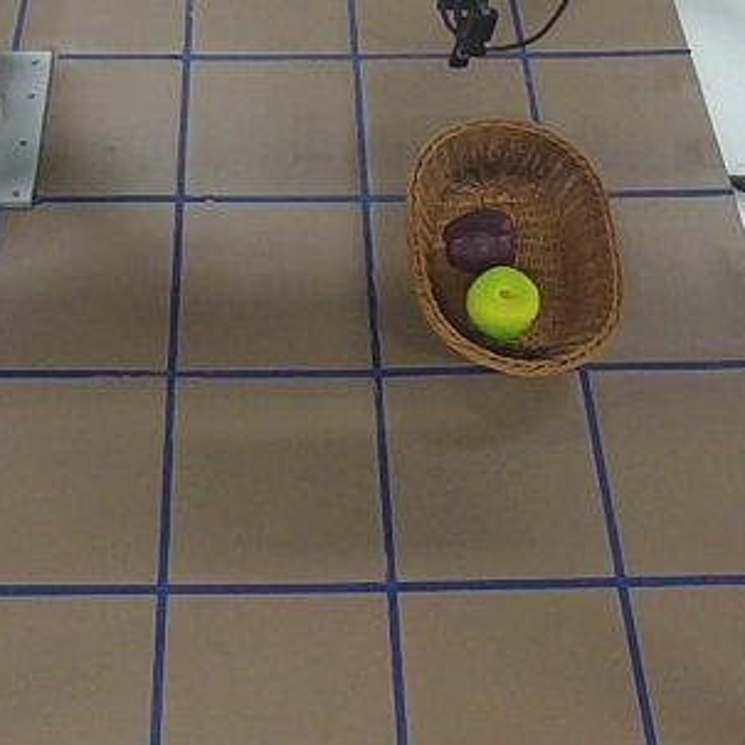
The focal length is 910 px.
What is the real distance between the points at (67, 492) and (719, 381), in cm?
75.3
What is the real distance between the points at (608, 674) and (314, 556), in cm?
31.0
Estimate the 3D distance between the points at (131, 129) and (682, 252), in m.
0.728
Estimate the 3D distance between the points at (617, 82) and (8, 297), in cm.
87.1
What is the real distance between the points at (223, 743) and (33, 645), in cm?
21.4
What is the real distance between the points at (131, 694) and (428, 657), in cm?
29.7
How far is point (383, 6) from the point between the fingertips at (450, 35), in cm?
29.8
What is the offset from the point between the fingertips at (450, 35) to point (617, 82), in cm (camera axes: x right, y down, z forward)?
27.4, 2.0, 19.9
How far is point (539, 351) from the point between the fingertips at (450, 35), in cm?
38.4
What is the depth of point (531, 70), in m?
1.283
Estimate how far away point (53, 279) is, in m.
1.128
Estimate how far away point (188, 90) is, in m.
1.269
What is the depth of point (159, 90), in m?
1.273
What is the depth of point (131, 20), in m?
1.340
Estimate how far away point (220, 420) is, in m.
1.037
